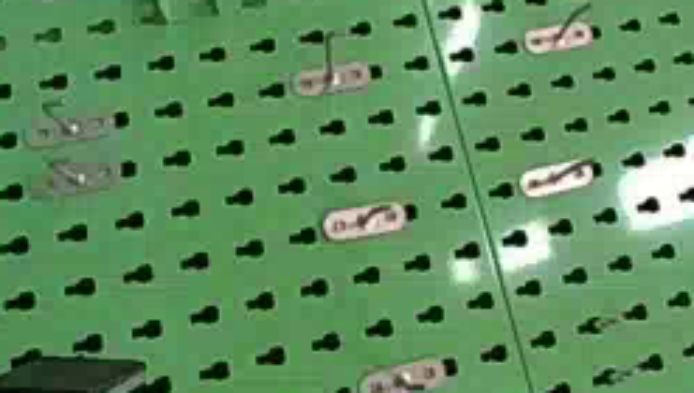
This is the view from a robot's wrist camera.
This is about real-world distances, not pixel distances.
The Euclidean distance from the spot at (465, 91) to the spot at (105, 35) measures 344 mm.
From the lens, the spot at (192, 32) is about 594 mm away.
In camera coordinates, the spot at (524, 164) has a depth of 568 mm.
